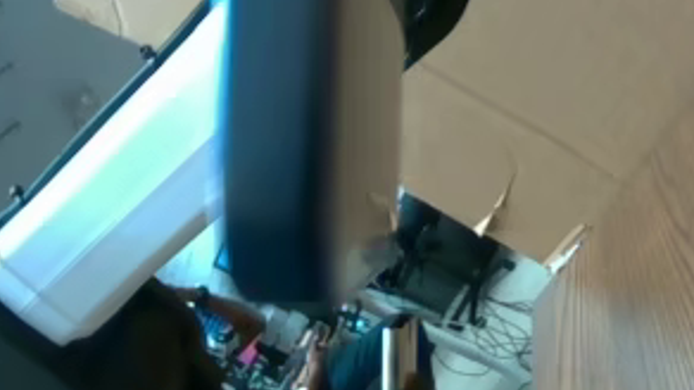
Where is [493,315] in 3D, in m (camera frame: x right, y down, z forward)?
(0.690, 0.563, 3.540)

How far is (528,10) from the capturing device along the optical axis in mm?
799

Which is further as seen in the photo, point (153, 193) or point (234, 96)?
point (153, 193)

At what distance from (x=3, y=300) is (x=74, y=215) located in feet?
0.188

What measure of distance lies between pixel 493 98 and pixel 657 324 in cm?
31.9

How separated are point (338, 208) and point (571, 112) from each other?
832 mm

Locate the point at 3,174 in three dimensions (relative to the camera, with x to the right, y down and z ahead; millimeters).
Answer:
(-2105, -113, 4981)

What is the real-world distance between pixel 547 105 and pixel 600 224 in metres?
0.157

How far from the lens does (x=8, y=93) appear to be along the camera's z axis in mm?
4718

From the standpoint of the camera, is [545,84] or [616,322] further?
[545,84]

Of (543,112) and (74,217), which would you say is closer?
(74,217)

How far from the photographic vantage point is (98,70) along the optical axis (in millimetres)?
4576

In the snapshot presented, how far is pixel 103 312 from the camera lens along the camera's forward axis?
1.102ft

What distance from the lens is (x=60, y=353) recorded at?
34.4 centimetres

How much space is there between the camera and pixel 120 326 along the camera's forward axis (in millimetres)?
364

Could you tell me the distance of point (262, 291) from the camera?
56 mm

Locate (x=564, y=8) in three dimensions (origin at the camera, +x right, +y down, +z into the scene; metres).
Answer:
(0.225, -0.191, 0.791)

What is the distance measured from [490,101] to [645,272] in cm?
25.7

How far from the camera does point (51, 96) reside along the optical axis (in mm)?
4693

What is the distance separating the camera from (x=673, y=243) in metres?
0.685

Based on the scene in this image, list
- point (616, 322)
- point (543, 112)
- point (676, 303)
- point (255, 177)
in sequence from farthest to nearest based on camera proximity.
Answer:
1. point (543, 112)
2. point (616, 322)
3. point (676, 303)
4. point (255, 177)

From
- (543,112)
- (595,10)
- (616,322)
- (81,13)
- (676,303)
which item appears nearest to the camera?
(676,303)

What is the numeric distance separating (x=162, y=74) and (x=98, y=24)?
2.217 feet
